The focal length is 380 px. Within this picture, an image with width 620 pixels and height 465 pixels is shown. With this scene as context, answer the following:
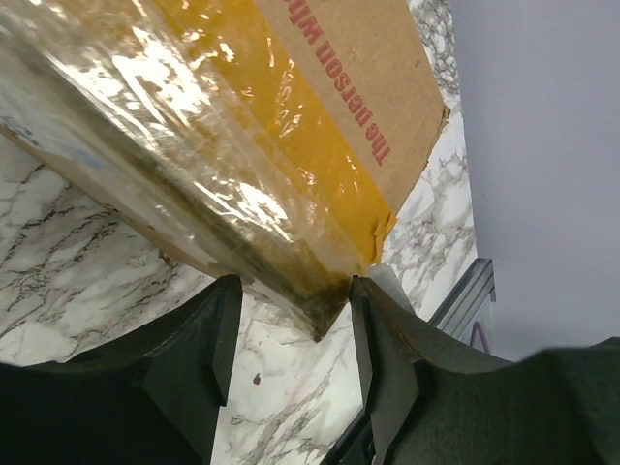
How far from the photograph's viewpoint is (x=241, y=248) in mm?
118

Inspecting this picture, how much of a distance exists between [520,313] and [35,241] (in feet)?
2.388

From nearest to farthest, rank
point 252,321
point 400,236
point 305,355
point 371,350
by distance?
point 371,350 → point 252,321 → point 305,355 → point 400,236

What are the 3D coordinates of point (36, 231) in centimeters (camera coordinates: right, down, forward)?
(-14.1, -0.3, 19.0)

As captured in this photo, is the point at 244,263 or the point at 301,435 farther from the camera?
the point at 301,435

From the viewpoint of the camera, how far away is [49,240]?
19.5cm

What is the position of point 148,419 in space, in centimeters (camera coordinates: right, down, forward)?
(-2.9, 3.2, 6.7)

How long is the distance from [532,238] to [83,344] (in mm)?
622

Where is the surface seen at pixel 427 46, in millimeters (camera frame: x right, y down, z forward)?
(139, -232, 459)

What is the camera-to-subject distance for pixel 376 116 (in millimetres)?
150

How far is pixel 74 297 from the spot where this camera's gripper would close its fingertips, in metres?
0.137

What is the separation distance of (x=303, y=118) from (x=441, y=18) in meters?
0.461

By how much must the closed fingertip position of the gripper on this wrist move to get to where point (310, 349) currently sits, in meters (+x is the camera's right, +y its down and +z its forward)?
(0.004, 0.085, 0.203)

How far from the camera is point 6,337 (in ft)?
0.609

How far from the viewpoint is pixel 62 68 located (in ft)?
0.270

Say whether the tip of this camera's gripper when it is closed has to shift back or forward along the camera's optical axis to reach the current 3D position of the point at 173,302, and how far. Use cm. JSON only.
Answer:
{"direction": "forward", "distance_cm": 10.0}

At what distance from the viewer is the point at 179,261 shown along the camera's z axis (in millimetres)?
243

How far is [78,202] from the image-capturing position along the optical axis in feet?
0.666

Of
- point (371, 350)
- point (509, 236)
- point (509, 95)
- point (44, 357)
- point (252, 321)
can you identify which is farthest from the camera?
point (509, 236)

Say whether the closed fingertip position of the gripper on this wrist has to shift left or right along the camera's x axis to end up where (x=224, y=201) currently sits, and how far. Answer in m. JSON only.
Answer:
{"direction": "left", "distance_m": 0.019}

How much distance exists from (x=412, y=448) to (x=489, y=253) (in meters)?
0.661

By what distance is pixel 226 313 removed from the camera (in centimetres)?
12.2

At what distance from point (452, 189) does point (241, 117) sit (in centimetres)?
49.4

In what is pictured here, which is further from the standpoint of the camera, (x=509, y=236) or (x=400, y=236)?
(x=509, y=236)

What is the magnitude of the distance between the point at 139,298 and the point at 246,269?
0.135 m

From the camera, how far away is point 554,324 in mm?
652

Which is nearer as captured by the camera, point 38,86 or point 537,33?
point 38,86
